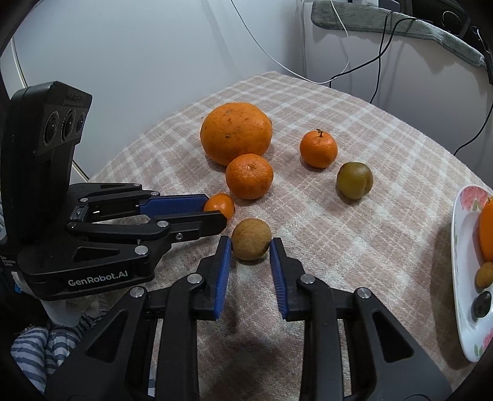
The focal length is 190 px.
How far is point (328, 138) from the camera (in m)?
0.161
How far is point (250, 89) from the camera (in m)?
0.326
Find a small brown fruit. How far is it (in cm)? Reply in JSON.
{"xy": [252, 236], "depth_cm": 12.0}
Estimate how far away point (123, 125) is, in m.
0.275
